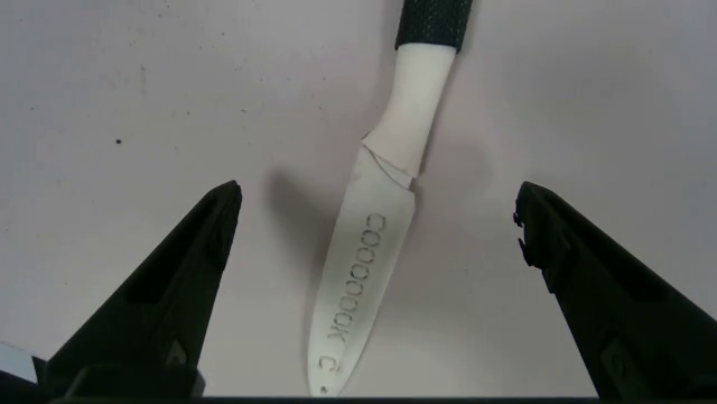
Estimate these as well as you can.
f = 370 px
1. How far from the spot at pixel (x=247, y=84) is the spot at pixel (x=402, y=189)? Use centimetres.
I'd say 7.0 cm.
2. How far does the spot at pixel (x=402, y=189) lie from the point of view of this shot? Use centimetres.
It's about 13.4 cm away.
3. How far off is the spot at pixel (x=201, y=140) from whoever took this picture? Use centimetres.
It's 14.1 cm away.
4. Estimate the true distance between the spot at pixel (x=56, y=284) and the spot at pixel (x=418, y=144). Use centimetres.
It comes to 16.0 cm.
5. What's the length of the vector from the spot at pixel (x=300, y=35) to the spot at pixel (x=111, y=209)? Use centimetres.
About 10.1 cm.
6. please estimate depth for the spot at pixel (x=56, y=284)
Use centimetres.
It's roughly 15.3 cm from the lens.
